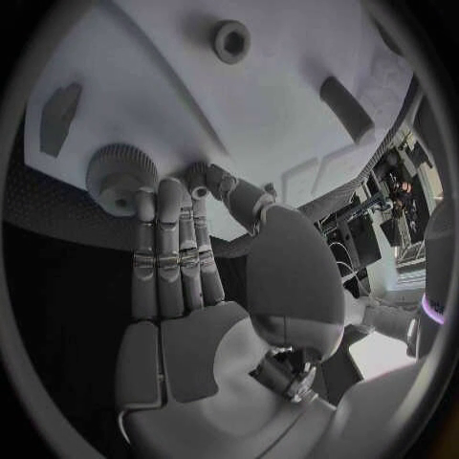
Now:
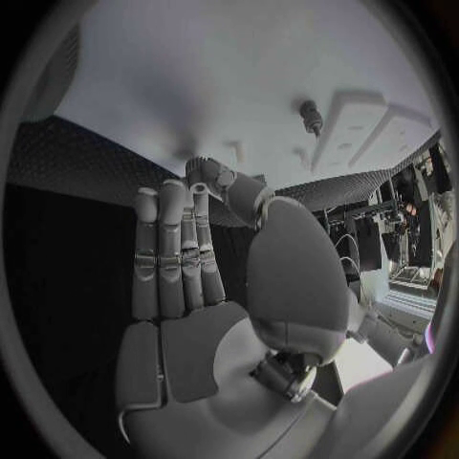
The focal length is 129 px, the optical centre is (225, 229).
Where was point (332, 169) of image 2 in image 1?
[301, 201]
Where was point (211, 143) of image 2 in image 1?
[218, 214]
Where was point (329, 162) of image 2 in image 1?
[295, 200]
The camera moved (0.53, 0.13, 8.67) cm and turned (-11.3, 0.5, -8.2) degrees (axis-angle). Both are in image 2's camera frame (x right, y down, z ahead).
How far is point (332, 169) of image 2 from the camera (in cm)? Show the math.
Match in image 1: (301, 201)
Lens distortion: too large to triangulate
Depth by eye ≈ 14.8 cm
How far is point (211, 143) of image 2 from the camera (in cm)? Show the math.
Match in image 1: (218, 214)
Lens distortion: too large to triangulate
Depth by eye ≈ 10.2 cm
